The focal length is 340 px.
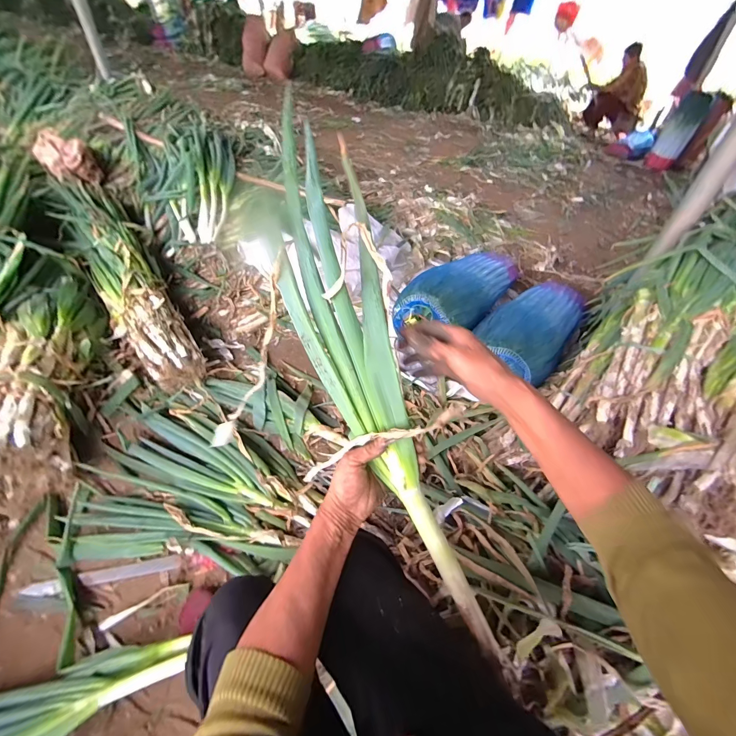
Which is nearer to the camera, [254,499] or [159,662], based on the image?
[159,662]

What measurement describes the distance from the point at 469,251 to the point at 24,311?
71.80 inches

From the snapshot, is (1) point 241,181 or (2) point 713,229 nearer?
(2) point 713,229

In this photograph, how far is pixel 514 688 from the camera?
448 millimetres

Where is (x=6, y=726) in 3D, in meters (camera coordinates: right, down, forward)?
(-0.596, 0.590, 0.588)

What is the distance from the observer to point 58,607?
29.11 inches

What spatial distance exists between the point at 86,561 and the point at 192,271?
94.7 cm

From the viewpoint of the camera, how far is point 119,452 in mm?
972

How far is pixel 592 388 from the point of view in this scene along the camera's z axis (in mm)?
888

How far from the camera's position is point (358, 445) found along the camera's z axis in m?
0.419

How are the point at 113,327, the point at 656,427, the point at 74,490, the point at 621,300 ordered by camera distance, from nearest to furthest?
the point at 656,427 → the point at 74,490 → the point at 621,300 → the point at 113,327

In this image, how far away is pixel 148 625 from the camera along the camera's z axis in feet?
2.433

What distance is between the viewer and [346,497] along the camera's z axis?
40.9cm

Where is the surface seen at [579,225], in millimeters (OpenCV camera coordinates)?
(1420, -958, 2232)

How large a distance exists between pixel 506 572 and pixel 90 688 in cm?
79.8

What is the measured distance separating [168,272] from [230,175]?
1.745 feet

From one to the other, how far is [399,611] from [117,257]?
130.9cm

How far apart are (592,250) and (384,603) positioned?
225.9cm

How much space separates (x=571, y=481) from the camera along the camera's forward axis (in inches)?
14.25

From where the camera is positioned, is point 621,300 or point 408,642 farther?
point 621,300

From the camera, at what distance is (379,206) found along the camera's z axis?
208.6 centimetres

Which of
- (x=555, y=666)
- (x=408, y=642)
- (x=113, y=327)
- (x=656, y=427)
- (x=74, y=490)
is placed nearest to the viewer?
(x=408, y=642)

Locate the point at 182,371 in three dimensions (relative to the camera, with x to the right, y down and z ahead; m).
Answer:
(-0.576, 0.008, 1.075)
